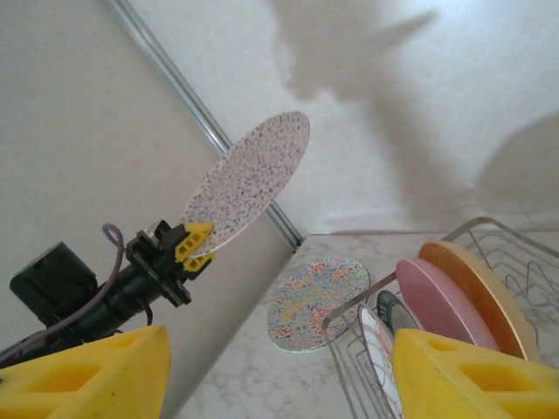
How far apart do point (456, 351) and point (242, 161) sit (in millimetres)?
458

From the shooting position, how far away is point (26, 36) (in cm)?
67.3

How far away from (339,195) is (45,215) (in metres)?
0.617

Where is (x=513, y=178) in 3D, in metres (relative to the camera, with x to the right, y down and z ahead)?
(0.365, -0.053, 0.532)

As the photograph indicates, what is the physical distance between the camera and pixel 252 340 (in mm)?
787

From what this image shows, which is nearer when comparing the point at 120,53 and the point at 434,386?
the point at 434,386

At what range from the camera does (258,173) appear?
1.492ft

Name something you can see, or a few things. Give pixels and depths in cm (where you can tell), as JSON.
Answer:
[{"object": "floral plate", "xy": [319, 301], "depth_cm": 73.6}, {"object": "held plate", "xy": [249, 179], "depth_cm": 46.1}, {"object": "rack", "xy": [489, 225]}]

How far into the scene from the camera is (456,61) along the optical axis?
460 millimetres

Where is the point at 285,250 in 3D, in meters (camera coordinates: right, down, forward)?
(0.018, 0.116, 1.058)

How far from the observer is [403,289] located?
43.1cm

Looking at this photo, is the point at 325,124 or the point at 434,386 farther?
the point at 325,124

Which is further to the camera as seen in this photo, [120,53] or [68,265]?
[120,53]

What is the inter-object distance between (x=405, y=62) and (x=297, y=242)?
65.3 cm

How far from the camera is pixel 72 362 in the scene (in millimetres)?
71

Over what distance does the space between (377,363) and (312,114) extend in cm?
45.6

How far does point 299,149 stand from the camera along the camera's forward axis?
0.410 metres

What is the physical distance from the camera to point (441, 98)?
1.661 ft
